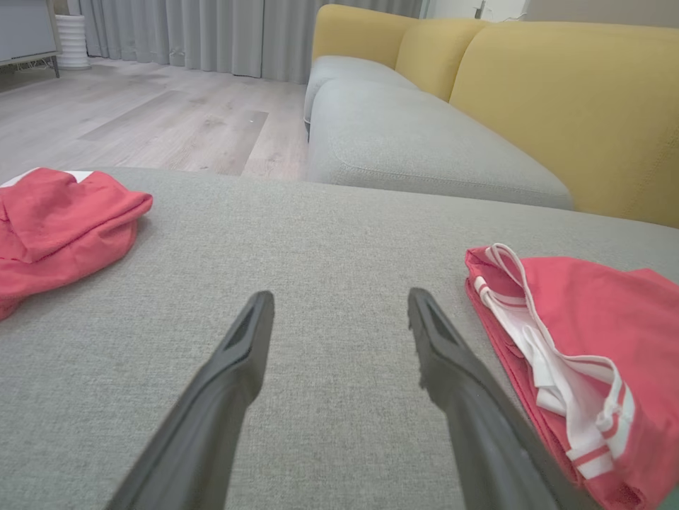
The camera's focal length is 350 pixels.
**Question:** Of the two, the yellow backrest at pixel (593,106) and the spot at pixel (139,48), which one is farther back? It may not be in the frame, in which case answer "unknown".
**Answer:** spot at pixel (139,48)

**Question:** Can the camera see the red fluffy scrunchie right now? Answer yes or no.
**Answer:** no

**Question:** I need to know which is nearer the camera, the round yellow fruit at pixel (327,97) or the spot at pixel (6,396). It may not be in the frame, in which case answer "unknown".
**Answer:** unknown

**Question:** whats closer to the camera the spot at pixel (664,326) or the spot at pixel (373,124)
**Answer:** spot at pixel (664,326)

